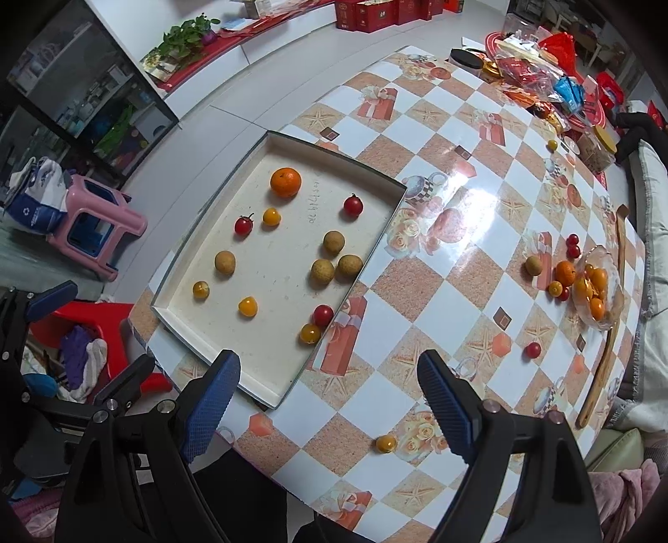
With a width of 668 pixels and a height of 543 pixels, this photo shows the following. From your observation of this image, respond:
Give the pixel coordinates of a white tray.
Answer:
(375, 247)

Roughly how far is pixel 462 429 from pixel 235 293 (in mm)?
285

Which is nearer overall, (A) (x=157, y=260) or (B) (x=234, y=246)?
(B) (x=234, y=246)

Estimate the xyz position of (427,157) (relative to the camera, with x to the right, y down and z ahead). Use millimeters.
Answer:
(143, -184, 318)

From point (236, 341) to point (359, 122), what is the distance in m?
0.360

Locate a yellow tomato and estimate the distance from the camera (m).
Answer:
(385, 444), 0.240 m

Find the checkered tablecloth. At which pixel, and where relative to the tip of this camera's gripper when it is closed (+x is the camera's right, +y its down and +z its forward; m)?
[459,233], offset (0.166, -0.102, 0.163)

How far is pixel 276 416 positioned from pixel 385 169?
1.140ft

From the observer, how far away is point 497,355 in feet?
0.852

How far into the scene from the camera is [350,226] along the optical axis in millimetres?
304

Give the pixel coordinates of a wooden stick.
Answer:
[607,356]

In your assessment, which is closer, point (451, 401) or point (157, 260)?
point (451, 401)

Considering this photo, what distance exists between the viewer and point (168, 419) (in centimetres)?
6.5

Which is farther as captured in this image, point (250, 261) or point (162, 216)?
point (162, 216)

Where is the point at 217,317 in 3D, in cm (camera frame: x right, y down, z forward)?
(-13.8, 4.1, 29.9)

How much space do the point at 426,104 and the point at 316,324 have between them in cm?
40.3

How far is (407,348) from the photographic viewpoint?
10.83 inches

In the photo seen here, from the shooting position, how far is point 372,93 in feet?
1.136

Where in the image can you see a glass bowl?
[601, 321]

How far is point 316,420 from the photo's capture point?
27.0 cm

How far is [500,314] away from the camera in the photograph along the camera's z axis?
26.8cm

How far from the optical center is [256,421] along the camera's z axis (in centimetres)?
27.3
